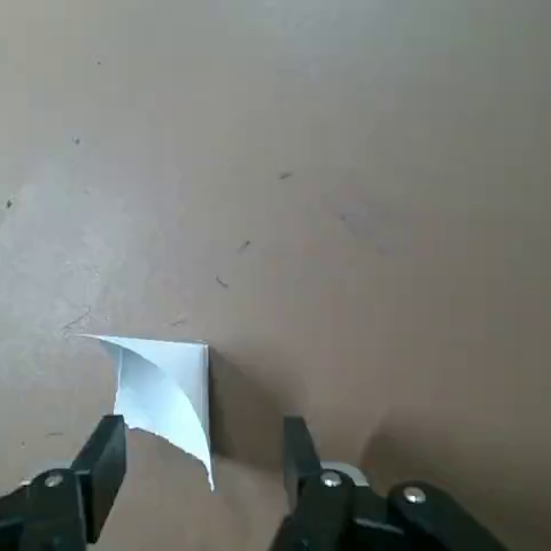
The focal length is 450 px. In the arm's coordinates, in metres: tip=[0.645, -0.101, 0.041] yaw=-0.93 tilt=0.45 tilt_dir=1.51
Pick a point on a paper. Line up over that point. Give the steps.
Paper: at (180, 413)
Where the gripper would land: (238, 419)
Error right in the picture ≈ -0.022 m
Error up in the picture ≈ 0.003 m
Picture right, in the arm's axes = (cos(yaw), sin(yaw)) = (cos(-0.93), sin(-0.93)) = (0.598, -0.802)
Picture up, in the arm's axes = (-sin(yaw), cos(yaw)) = (0.802, 0.598)
Move = error right × picture right + error up × picture up = -0.022 × (0.598, -0.802) + 0.003 × (0.802, 0.598) = (-0.011, 0.019) m
New position = tip + move = (0.645, -0.101) + (-0.011, 0.019) = (0.634, -0.082) m
Distance to move = √((-0.011)² + 0.019²) = 0.022 m
Lined up before moving (within 0.02 m)? 0.022 ≥ 0.02, so no
